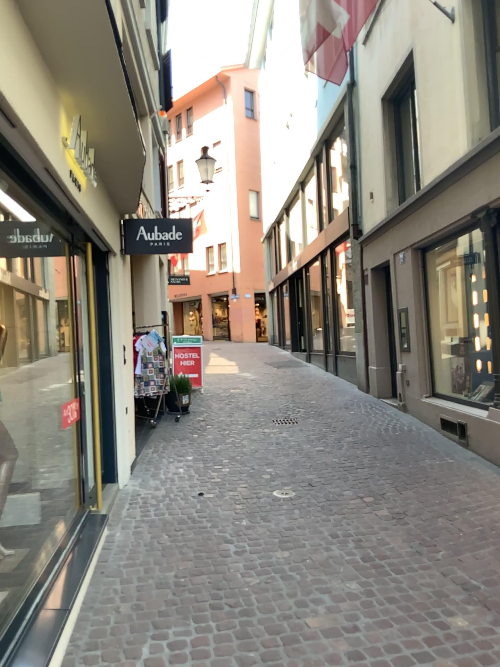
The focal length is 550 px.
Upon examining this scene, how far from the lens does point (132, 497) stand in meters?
4.91

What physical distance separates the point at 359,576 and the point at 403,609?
42cm

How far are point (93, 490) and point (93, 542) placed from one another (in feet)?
1.78

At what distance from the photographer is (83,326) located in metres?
4.47

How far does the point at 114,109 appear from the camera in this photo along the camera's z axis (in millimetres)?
3311

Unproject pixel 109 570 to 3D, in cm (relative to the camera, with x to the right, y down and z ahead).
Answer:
(-91, 153, 356)

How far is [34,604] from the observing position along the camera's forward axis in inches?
108

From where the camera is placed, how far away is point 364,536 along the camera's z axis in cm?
410

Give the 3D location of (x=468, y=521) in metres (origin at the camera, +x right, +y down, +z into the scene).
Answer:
(1.70, 1.48, 4.33)

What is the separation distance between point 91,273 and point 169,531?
2.16 metres

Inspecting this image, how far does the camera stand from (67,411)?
12.4 ft

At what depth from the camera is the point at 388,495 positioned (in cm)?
497

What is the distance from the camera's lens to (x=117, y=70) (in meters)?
2.93

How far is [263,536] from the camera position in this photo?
4094 mm

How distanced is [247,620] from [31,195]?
107 inches

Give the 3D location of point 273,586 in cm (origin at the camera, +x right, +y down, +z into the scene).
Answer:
(14, 154, 336)

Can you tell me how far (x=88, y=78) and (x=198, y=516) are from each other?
327 cm
